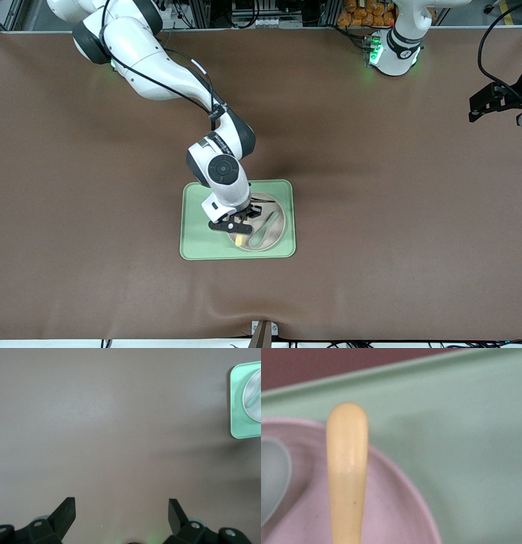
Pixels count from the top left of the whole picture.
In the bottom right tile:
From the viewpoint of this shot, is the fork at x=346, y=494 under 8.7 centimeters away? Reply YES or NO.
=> NO
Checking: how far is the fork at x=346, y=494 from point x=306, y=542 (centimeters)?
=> approximately 9.6 centimeters
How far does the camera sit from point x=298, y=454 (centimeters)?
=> approximately 20.3 centimeters
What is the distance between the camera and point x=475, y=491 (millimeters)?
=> approximately 207 millimeters
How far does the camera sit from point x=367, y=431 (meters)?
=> approximately 0.125 meters
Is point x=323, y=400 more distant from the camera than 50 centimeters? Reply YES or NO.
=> NO
